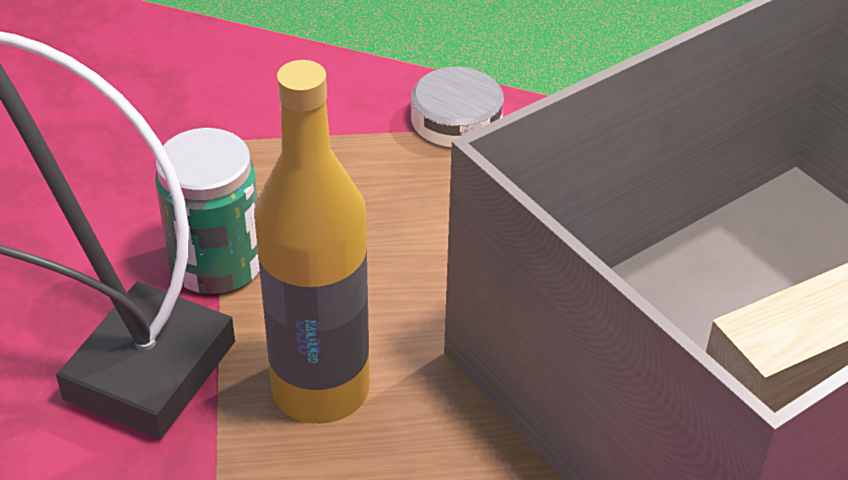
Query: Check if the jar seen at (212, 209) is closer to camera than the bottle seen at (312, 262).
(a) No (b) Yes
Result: a
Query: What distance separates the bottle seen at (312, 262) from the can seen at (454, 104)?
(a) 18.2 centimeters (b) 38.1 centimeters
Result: b
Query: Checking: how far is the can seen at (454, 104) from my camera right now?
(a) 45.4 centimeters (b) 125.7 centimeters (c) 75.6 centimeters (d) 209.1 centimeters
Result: b
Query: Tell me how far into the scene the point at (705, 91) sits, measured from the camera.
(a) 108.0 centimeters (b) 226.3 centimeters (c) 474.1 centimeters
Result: a
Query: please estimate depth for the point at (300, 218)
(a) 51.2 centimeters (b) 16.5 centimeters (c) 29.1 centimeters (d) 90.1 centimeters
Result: d
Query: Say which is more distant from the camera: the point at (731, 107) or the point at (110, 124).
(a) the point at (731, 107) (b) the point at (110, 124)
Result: b
